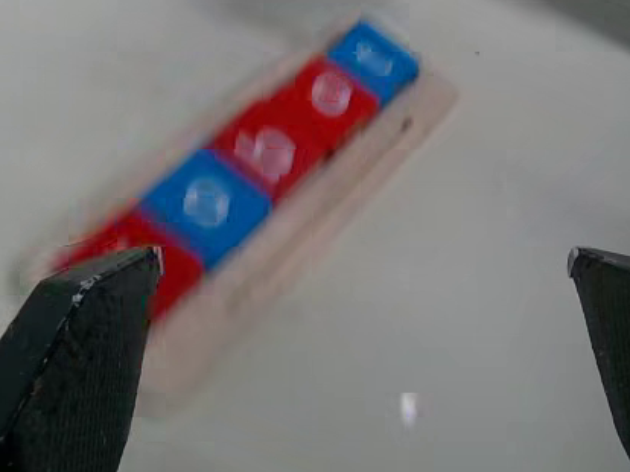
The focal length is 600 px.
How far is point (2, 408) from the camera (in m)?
0.058
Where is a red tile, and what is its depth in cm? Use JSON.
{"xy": [267, 145], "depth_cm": 20.6}
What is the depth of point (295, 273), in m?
0.191
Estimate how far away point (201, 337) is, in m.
0.172
